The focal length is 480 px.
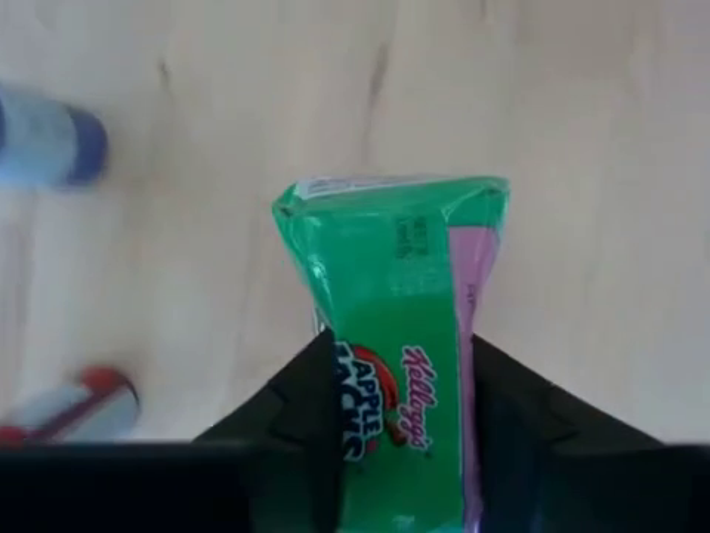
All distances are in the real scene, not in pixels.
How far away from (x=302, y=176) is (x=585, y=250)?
12.2cm

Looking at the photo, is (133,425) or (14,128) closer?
(14,128)

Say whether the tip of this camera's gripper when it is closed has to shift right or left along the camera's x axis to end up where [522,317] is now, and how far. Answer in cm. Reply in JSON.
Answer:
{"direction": "right", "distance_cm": 6.1}

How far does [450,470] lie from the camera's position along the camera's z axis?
0.078 metres

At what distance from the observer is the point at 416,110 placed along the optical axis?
19.7cm

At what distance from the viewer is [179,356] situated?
21.0 cm

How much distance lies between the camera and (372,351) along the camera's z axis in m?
0.079

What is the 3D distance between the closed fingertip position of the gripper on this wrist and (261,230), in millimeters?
112

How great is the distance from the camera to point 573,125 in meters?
0.195

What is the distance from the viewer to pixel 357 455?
0.257 feet

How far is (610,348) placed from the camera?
20.4cm

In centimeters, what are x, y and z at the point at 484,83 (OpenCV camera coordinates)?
(5.3, -7.4, 19.5)

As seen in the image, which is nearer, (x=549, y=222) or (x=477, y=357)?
(x=477, y=357)

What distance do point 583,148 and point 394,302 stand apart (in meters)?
0.155

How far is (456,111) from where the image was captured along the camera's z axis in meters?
0.196

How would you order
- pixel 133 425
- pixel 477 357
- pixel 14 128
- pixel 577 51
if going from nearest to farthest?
pixel 477 357 → pixel 14 128 → pixel 577 51 → pixel 133 425

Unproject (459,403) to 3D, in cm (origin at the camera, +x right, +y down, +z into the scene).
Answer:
(1.7, 2.2, 7.8)

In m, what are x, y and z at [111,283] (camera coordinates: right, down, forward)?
(-0.106, 0.007, 0.208)

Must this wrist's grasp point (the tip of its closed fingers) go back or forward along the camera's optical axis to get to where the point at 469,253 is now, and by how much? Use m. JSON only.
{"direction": "back", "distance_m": 0.027}

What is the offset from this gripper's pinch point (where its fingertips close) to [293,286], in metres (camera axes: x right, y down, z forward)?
(-0.036, -0.010, 0.096)

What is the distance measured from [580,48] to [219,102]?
14.9 centimetres

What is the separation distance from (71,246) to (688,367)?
27.0 cm

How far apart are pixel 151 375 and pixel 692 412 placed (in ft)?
0.775

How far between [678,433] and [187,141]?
24.5 centimetres

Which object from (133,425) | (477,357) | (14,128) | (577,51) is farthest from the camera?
(133,425)

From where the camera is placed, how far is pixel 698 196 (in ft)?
0.646
